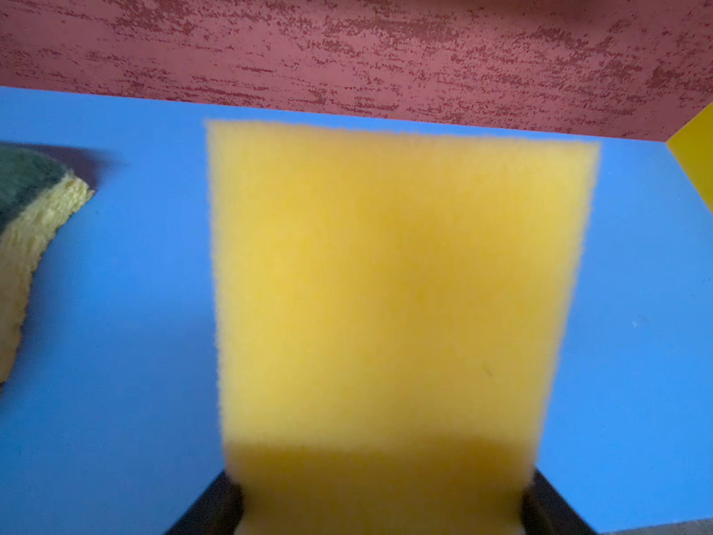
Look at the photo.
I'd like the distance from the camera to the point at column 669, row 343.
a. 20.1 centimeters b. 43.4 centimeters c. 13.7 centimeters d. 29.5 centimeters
c.
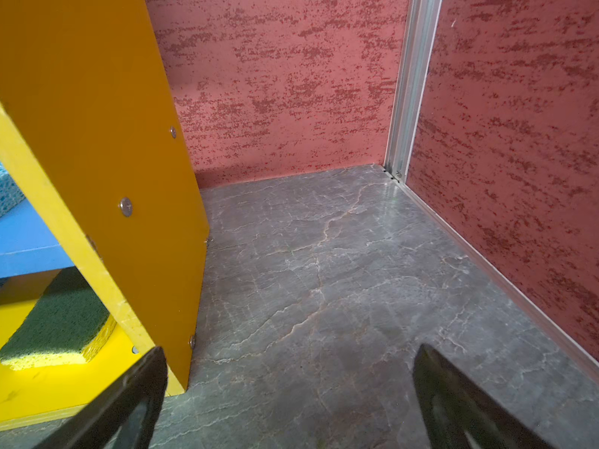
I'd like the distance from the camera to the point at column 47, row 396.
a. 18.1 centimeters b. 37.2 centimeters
a.
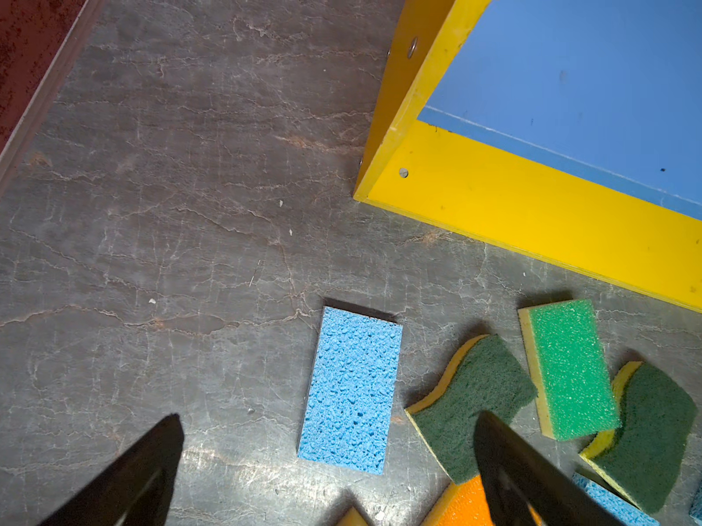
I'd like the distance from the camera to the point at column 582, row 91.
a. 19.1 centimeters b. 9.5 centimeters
a.
